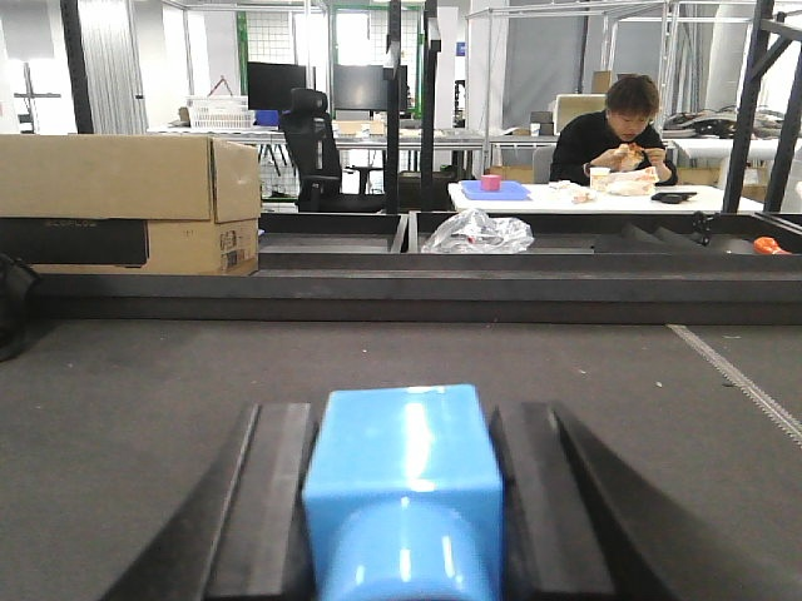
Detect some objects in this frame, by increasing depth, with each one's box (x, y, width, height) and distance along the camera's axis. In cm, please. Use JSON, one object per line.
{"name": "cardboard box", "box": [0, 135, 261, 139], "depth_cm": 95.8}
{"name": "clear plastic bag", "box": [421, 209, 113, 45], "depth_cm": 164.9}
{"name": "food wrapper", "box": [548, 180, 48, 24], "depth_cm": 206.5}
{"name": "paper cup", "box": [589, 167, 21, 25], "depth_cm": 215.5}
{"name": "food wrapper", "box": [607, 167, 52, 28], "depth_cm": 217.0}
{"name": "blue plastic tray", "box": [460, 180, 69, 20], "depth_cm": 224.0}
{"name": "red cup", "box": [480, 174, 21, 18], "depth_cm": 224.8}

